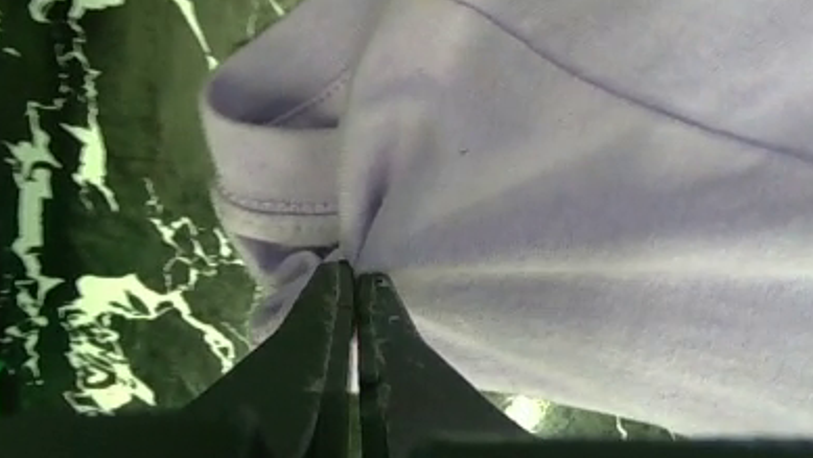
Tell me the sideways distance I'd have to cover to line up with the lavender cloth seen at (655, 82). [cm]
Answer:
Approximately 4.9 centimeters to the right.
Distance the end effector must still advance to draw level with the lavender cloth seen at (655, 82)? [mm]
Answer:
The lavender cloth seen at (655, 82) is 18 millimeters ahead.
